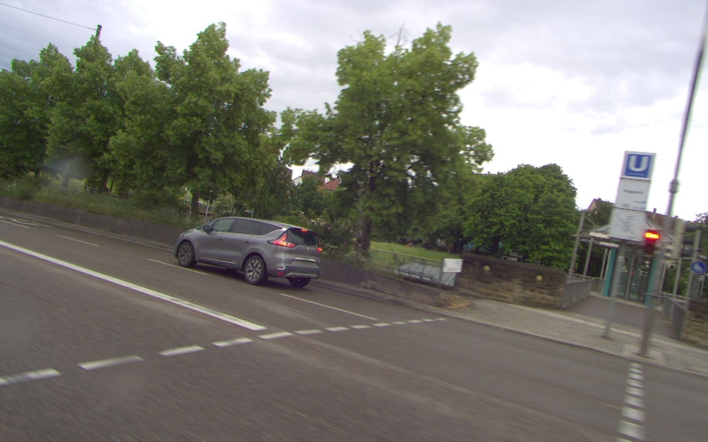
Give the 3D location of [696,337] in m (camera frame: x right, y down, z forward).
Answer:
(10.71, 3.50, 12.89)

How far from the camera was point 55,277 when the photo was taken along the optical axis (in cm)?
811

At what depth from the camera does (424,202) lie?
1344 cm

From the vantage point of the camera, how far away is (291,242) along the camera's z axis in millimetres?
10847

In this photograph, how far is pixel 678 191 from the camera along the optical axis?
9.07m

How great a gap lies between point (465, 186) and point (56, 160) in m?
23.5

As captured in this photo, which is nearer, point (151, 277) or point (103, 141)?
point (151, 277)

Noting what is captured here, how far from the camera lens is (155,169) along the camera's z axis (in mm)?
21950

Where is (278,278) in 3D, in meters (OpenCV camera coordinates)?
(-1.81, 1.35, 10.70)

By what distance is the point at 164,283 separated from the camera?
9099mm

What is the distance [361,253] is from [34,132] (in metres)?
29.0

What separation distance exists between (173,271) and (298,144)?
16.6ft

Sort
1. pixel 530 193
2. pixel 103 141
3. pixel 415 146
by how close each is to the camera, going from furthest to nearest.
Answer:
pixel 530 193
pixel 103 141
pixel 415 146

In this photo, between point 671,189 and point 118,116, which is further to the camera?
point 118,116

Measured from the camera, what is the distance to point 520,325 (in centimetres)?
1104

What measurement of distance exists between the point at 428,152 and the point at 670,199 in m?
6.59

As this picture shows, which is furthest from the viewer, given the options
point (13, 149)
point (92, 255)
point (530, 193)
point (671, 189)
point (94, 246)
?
point (530, 193)

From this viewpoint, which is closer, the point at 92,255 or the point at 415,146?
the point at 92,255

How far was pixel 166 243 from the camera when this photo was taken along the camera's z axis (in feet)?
64.7

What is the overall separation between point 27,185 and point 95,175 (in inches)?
247

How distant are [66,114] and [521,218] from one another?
61.5 metres

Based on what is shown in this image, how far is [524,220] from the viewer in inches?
2831

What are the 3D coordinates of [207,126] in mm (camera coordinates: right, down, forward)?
(-6224, -3885, 19100)
